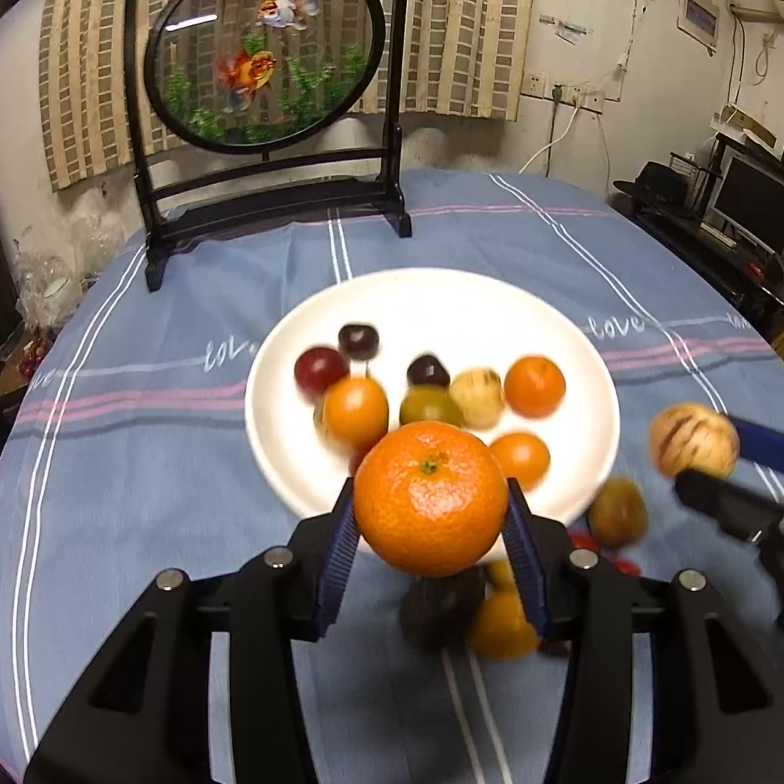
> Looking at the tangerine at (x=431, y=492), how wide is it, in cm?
4.2cm
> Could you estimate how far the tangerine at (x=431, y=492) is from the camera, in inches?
3.6in
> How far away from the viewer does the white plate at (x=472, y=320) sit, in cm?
32.6cm
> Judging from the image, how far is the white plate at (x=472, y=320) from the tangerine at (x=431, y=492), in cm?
25.2cm
